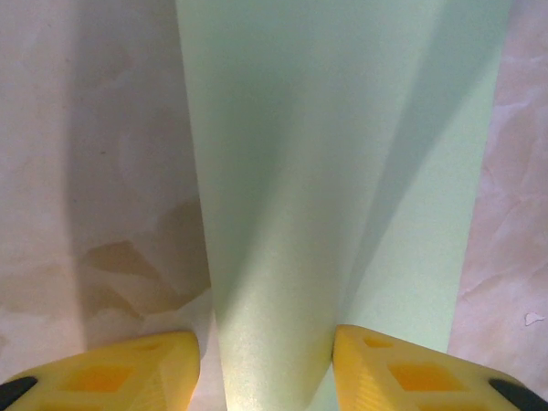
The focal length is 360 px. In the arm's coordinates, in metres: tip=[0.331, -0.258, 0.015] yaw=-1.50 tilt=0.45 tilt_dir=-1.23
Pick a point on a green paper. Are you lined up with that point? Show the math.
Green paper: pixel (341, 102)
Spot straight below the gripper: (259, 341)
Gap right in the picture ≈ 0.020 m
Gap up in the picture ≈ 0.060 m
Picture right, in the arm's axes = (cos(yaw), sin(yaw)) = (cos(-1.50), sin(-1.50)) = (0.071, -0.997)
Picture up, in the arm's axes = (-sin(yaw), cos(yaw)) = (0.997, 0.071)
Move = gap right × picture right + gap up × picture up = 0.020 × (0.071, -0.997) + 0.060 × (0.997, 0.071) = (0.061, -0.016) m
Goal = tip + move = (0.331, -0.258) + (0.061, -0.016) = (0.392, -0.274) m
Distance to move = √(0.061² + (-0.016)²) = 0.063 m
Lined up (within 0.02 m)? 0.063 ≥ 0.02, so no
